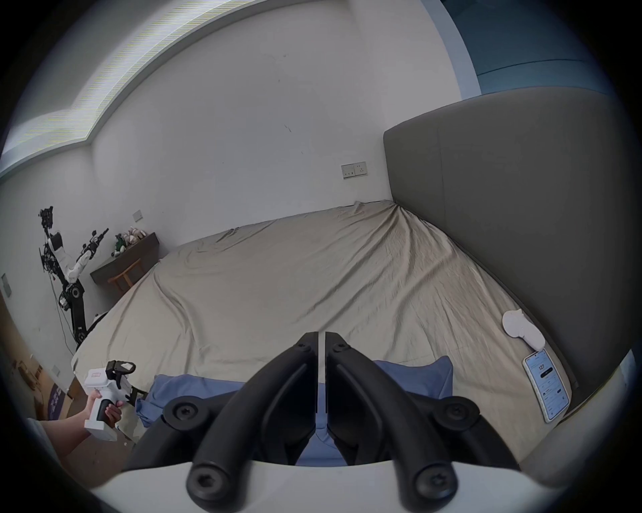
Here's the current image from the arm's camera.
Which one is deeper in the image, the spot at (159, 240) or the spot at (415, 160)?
spot at (159, 240)

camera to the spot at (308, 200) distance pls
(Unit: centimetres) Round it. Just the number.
139

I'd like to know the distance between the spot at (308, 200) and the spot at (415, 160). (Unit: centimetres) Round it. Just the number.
83

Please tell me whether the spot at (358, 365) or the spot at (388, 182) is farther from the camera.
spot at (388, 182)

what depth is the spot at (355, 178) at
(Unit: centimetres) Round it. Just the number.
130

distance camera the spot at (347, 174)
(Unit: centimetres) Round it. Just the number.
129

